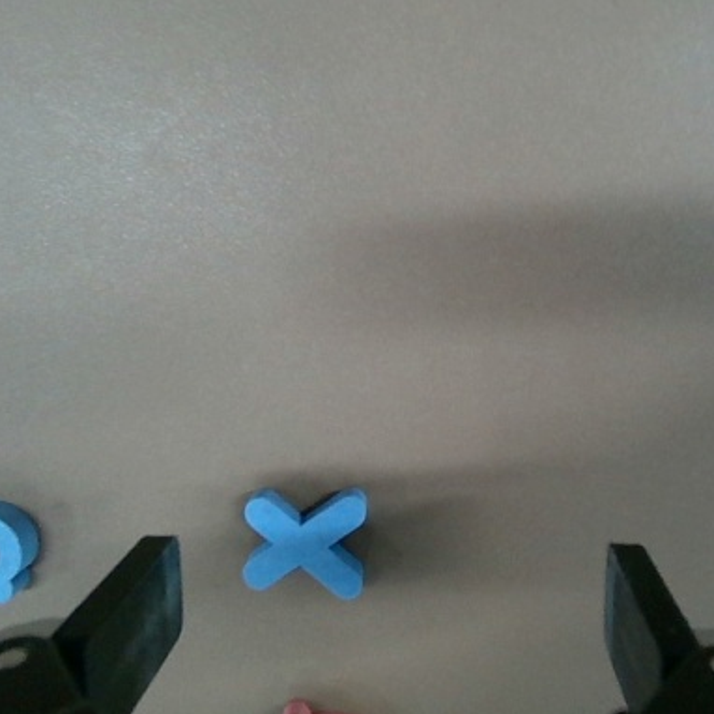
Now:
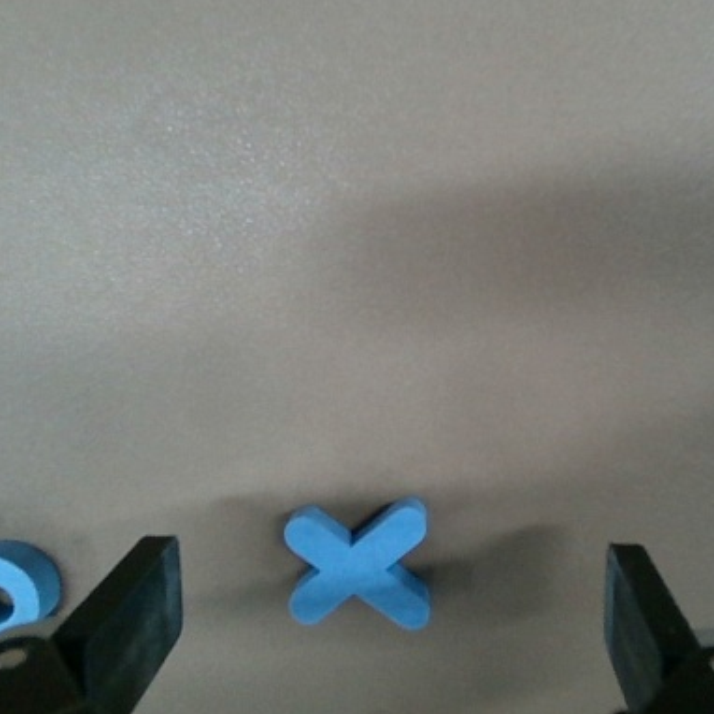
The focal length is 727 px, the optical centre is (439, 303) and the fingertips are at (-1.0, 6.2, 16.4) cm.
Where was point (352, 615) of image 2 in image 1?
[296, 584]
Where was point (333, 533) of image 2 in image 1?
[286, 513]
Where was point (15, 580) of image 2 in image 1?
[1, 535]
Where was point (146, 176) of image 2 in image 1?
[152, 196]
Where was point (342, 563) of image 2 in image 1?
[292, 539]
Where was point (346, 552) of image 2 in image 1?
[296, 530]
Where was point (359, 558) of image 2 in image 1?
[306, 536]
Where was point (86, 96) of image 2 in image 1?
[105, 121]
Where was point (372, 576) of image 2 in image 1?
[317, 552]
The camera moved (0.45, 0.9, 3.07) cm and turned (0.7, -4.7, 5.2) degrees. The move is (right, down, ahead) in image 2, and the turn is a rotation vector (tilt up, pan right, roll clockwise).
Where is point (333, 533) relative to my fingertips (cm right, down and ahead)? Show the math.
Same point in image 1: (286, 513)
Lens distortion: small
With the camera's turn undone = (286, 513) rotated by (-0.7, 4.7, -5.2) degrees = (367, 530)
Shift in x = 367 - 333 = 34 px
Pixels from centre = 367 - 439 = -72 px
Depth = (focal length × move right - pixels from centre × move ahead) / shift = (727 × 0.45 - (-72) × 3.07) / 34 = (327.15 - (-221.04)) / 34 = 548.19 / 34 = 16.1 cm
Right of the camera = (x - centre x) × depth / focal length = (333 - 439) × 16.1 / 727 = -2.3 cm
Down from the camera = (y - centre y) × depth / focal length = (533 - 303) × 16.1 / 727 = 5.1 cm
From the fingertips = (right, down, depth) - fingertips = (-2.3, 5.1, 16.1) - (-1.0, 6.2, 16.4) = (-1.3, -1.1, -0.3) cm
If I closed now, would that point be between the fingertips? maybe
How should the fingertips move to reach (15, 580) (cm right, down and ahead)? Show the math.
Same point in image 1: (1, 535)
Lens distortion: small
With the camera's turn undone = (1, 535) rotated by (-0.7, 4.7, -5.2) degrees = (99, 569)
Shift in x = 99 - 15 = 84 px
Pixels from centre = 99 - 439 = -340 px
Depth = (focal length × move right - pixels from centre × move ahead) / shift = (727 × 0.45 - (-340) × 3.07) / 84 = (327.15 - (-1043.8)) / 84 = 1370.95 / 84 = 16.3 cm
Right of the camera = (x - centre x) × depth / focal length = (15 - 439) × 16.3 / 727 = -9.5 cm
Down from the camera = (y - centre y) × depth / focal length = (580 - 303) × 16.3 / 727 = 6.2 cm
From the fingertips = (right, down, depth) - fingertips = (-9.5, 6.2, 16.3) - (-1.0, 6.2, 16.4) = (-8.5, 0.0, -0.1) cm
If I closed now, would that point be between the fingertips? no
